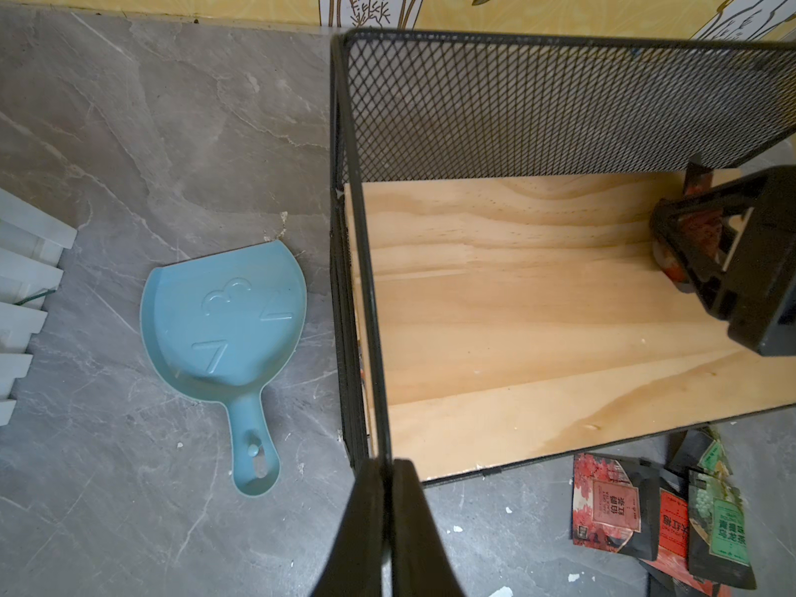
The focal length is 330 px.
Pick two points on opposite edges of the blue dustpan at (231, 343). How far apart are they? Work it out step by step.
Physical span: about 20.6 cm
Edges: (211, 255), (266, 491)
Apparent span = sqrt((266 - 211)^2 + (491 - 255)^2) = 242 px
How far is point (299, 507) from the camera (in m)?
0.30
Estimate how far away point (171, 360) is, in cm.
30.3
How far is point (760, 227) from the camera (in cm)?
13.8
